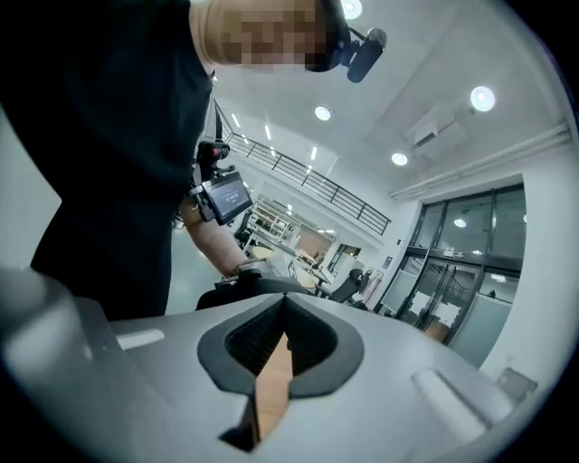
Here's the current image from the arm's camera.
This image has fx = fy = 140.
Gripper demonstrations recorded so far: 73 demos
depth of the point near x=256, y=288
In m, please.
0.14 m
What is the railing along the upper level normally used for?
It is normally used to keep people from falling off the edge.
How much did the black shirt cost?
The photo can't show what the shirt cost, so I can't tell.
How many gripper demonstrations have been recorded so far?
73 demos
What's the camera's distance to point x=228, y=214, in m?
0.26 m
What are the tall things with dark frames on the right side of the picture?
They are glass doors and windows with dark frames.
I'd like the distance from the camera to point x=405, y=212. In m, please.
3.62 m
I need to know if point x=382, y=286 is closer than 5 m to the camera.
Yes
